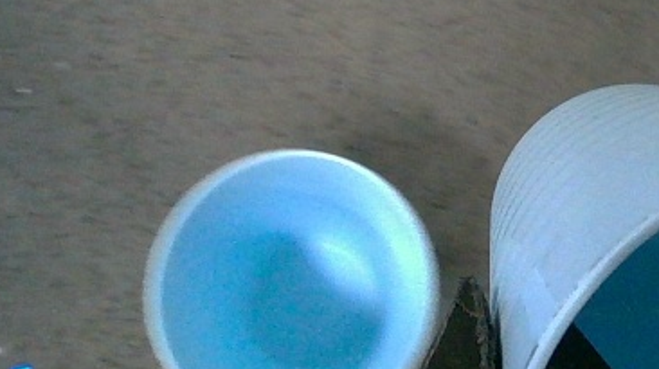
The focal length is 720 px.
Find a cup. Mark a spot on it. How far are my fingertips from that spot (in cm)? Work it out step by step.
Where the fingertips would meet: at (495, 295), depth ≈ 10.0 cm
Cup: at (292, 287), depth ≈ 26.8 cm
Ahead = object depth - fingertip depth = 26.8 - 10.0 = 16.8 cm
Right of the fingertips ≈ -6.3 cm
Down from the fingertips ≈ 3.4 cm
Distance = √(ahead² + right² + down²) = √(16.8² + (-6.3)² + 3.4²) = 18.3 cm
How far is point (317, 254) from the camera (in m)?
0.271
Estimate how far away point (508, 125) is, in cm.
30.5
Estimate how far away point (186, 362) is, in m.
0.192
